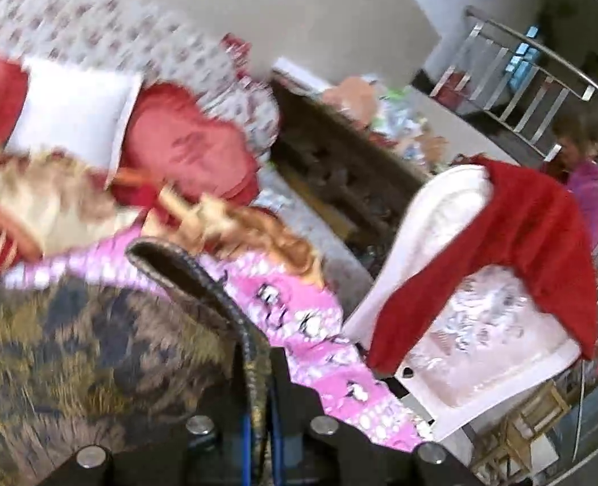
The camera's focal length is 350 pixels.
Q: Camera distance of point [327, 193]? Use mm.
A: about 1280 mm
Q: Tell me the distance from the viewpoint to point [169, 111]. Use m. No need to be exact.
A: about 0.82 m
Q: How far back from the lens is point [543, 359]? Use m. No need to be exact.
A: about 0.56 m
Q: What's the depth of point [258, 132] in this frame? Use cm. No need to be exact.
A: about 112 cm
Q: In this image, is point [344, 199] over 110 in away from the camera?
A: no
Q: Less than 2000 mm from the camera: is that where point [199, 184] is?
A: yes
